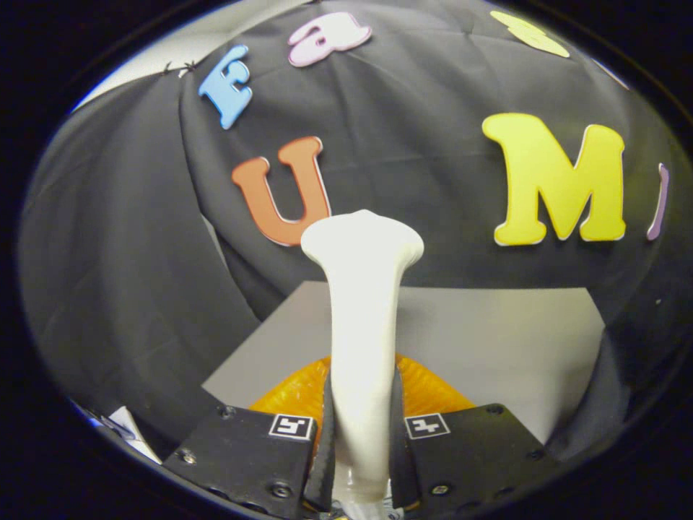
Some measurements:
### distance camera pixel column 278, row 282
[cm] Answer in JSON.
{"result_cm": 66}

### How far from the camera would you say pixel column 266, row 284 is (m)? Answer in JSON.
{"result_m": 0.69}

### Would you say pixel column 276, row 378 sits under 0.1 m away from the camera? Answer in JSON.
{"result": false}

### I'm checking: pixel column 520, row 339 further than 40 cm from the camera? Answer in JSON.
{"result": false}

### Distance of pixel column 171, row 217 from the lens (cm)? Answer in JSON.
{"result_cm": 49}

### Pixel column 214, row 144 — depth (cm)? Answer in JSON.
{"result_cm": 46}

